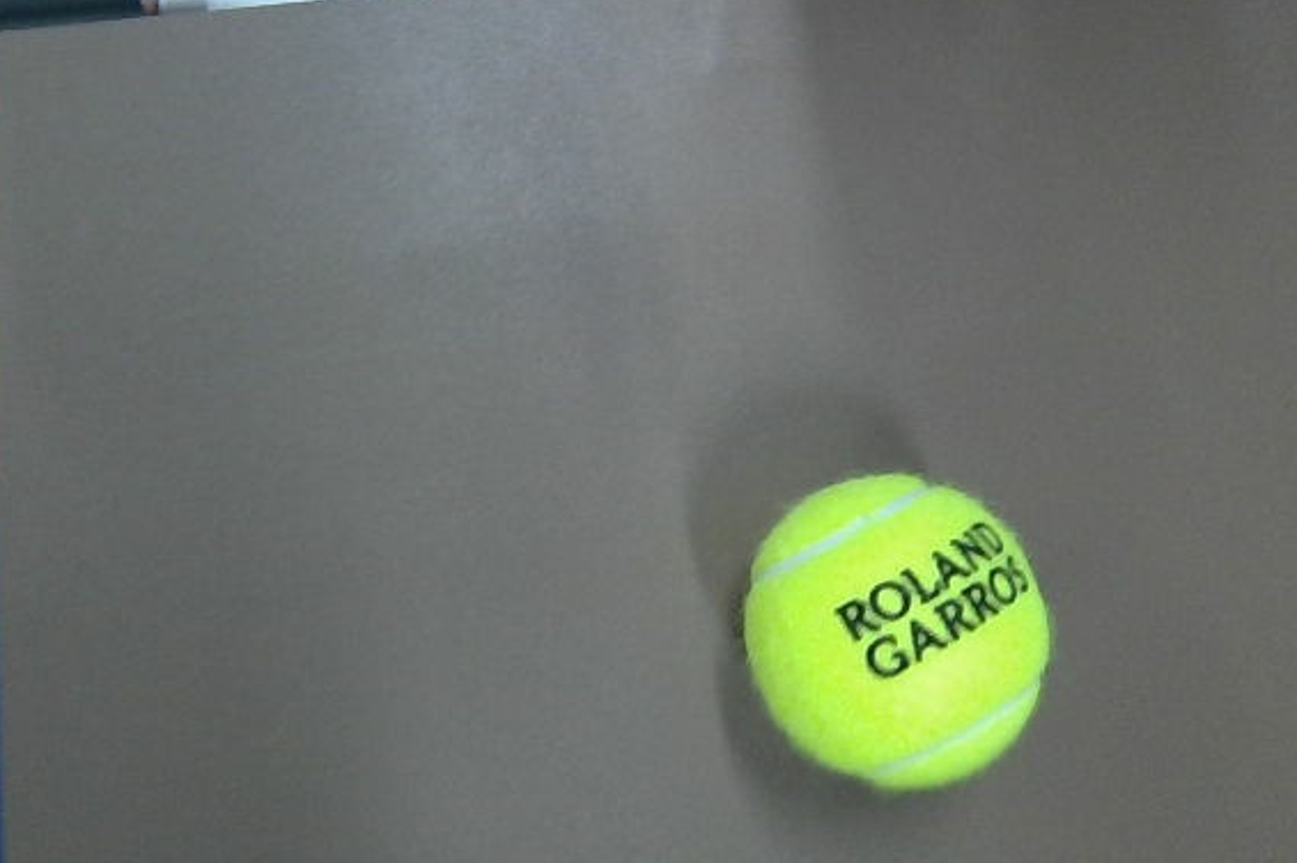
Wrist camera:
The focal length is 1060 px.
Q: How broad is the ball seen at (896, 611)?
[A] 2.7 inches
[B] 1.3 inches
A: [A]
